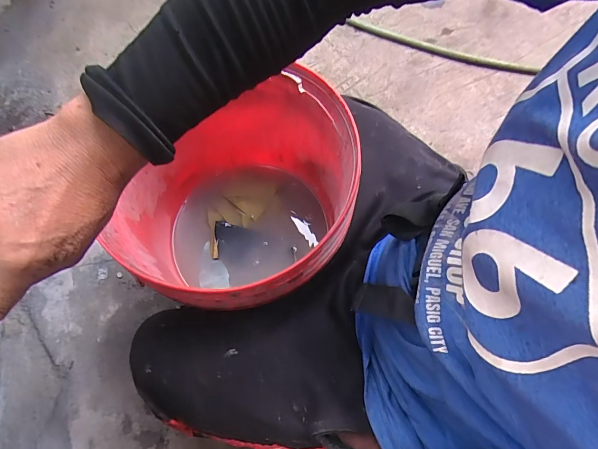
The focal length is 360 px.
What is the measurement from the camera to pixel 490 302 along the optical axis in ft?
0.691

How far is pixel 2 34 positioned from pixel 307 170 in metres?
0.960

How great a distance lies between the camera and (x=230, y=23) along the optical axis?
0.218 metres

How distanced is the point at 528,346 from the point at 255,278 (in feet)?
1.564

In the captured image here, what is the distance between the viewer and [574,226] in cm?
16.2

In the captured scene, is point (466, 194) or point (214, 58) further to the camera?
point (466, 194)

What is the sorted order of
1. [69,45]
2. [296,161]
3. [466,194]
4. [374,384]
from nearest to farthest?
[466,194] → [374,384] → [296,161] → [69,45]

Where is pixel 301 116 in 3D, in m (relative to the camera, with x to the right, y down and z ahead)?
(0.004, -0.156, 0.521)

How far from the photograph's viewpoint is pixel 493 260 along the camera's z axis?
201mm

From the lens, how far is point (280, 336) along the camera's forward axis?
0.401 metres

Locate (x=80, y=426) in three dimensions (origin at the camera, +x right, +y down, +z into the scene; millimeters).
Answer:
(-379, 351, 624)

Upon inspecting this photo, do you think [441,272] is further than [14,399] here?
No

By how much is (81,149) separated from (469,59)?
0.990 m

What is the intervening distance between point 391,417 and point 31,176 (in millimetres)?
353

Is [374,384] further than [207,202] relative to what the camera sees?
No

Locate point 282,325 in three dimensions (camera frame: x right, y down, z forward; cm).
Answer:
(-1.9, 11.6, 41.2)

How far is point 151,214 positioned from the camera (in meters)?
0.545

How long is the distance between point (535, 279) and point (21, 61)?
1194 millimetres

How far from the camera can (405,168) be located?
0.492 m

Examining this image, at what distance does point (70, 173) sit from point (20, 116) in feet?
2.812

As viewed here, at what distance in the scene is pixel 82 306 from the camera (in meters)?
0.699

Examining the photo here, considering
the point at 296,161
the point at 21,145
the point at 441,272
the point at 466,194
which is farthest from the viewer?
the point at 296,161

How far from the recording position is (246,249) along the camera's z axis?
24.57 inches
